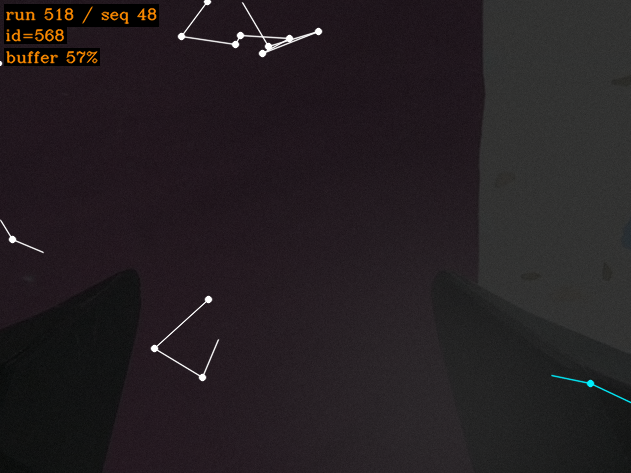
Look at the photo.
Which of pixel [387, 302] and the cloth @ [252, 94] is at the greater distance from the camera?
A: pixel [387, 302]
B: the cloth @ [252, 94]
A
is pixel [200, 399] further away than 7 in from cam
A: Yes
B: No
A
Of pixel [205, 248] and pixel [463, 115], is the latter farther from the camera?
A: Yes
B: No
B
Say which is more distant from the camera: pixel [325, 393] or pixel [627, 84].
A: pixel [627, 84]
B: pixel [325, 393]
B
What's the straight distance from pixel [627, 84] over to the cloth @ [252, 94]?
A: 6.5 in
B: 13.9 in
A
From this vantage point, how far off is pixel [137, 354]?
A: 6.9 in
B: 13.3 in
B
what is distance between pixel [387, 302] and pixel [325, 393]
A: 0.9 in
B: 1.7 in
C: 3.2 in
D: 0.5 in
C
